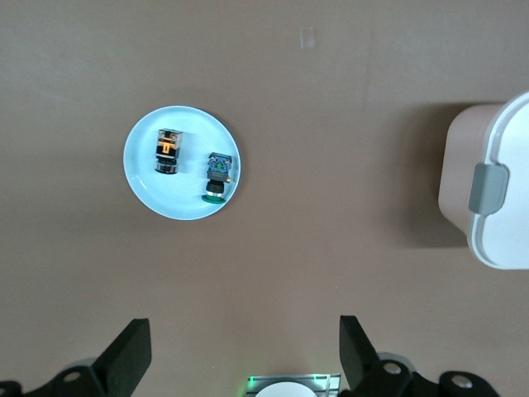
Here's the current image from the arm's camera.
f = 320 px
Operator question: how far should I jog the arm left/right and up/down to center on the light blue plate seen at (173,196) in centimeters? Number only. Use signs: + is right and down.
[-14.9, -3.8]

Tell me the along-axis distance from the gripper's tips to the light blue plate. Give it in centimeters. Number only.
38.5

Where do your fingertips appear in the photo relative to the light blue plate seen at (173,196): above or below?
below

